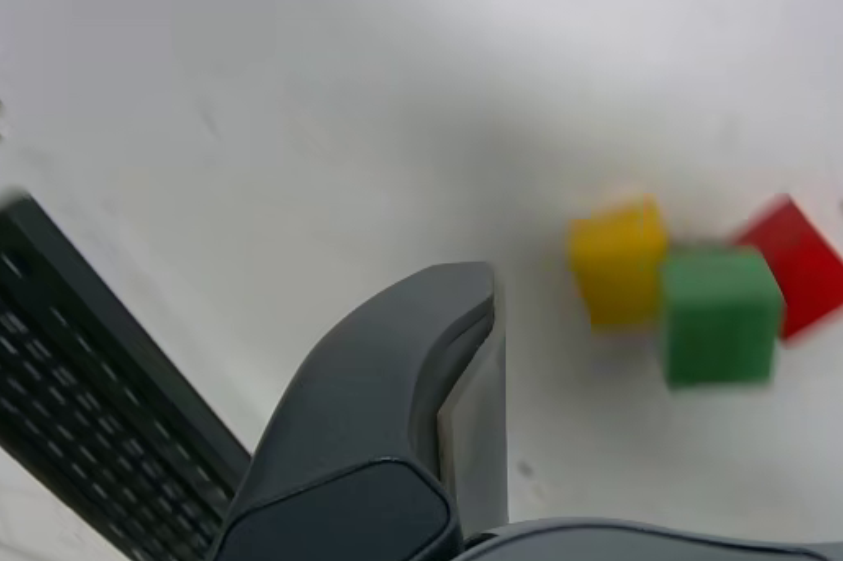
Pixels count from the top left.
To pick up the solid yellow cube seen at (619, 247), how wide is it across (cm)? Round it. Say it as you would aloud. Four centimetres.
